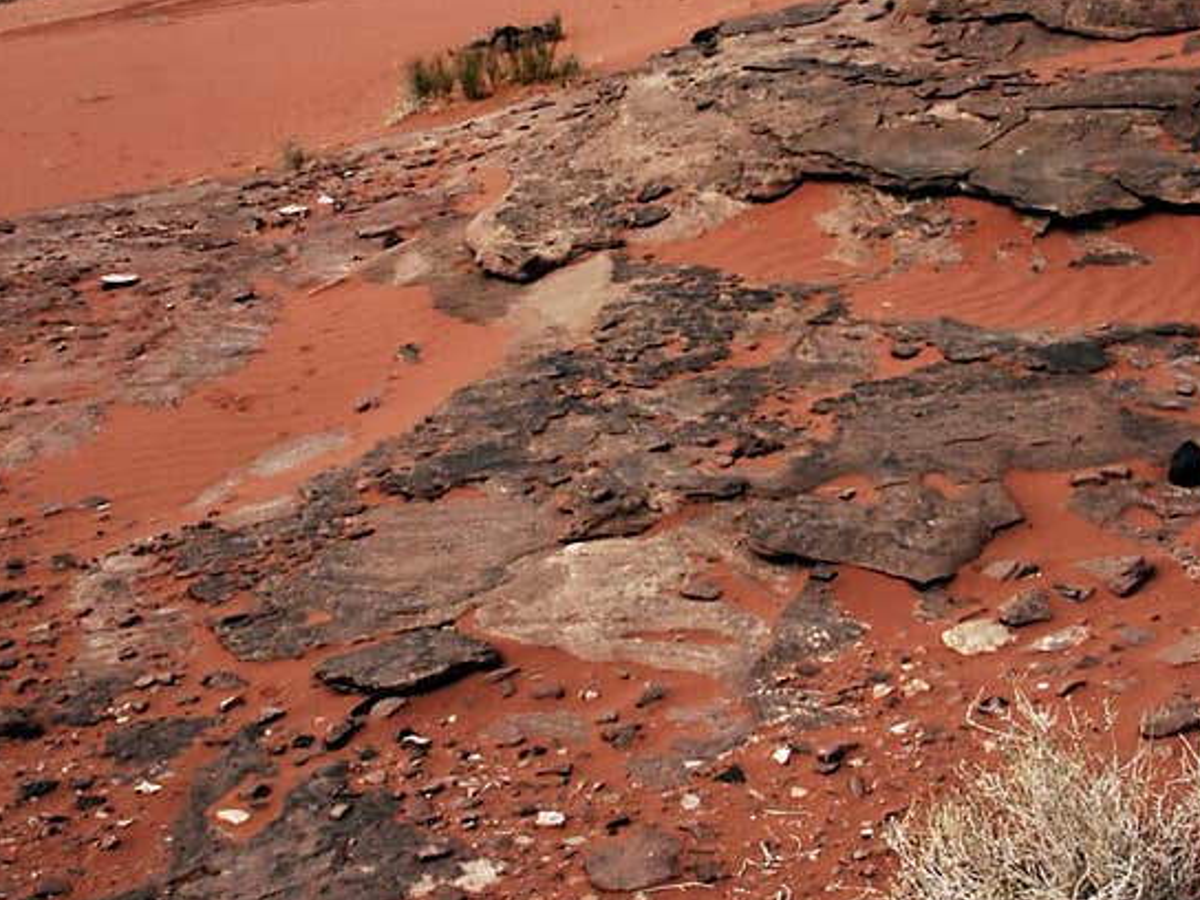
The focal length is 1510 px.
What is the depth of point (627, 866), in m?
3.283
